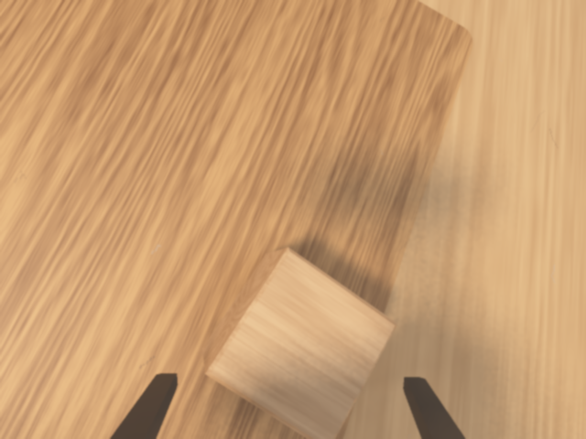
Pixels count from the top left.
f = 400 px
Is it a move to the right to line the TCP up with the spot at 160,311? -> no
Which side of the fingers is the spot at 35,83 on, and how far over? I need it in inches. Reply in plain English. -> The lateral move that lines the hand up with the spot at 35,83 is 4.0 in to the left.
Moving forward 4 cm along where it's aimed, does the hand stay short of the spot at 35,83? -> yes
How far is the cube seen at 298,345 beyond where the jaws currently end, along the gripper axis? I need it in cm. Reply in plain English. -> The cube seen at 298,345 lies ahead of the gripper tips, along the gripper axis, by 1.0 cm.
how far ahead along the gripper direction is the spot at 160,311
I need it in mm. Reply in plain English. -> Along the tool axis, the spot at 160,311 sits beyond the tool tip by 43 mm.
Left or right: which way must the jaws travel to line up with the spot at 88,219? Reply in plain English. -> To grasp the spot at 88,219, the jaws have to slide left.
